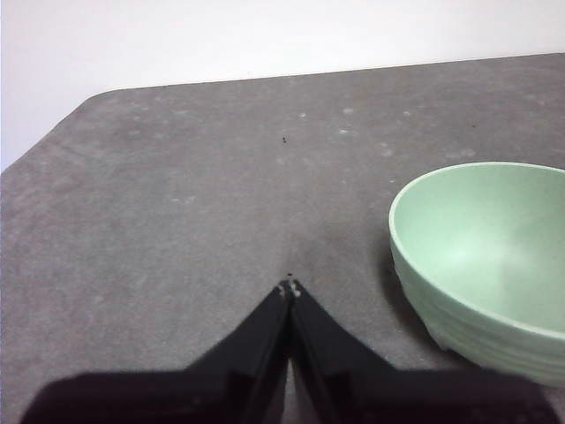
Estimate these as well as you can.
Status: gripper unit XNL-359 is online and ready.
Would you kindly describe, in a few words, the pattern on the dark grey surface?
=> Mottled with lighter specks
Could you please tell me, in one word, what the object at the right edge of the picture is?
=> Bowl
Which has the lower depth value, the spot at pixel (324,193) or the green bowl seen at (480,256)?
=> the green bowl seen at (480,256)
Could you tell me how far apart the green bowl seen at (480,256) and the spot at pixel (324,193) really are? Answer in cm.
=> roughly 16.2 cm
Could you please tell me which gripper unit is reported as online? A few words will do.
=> Unit XNL-359
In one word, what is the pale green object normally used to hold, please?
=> Food
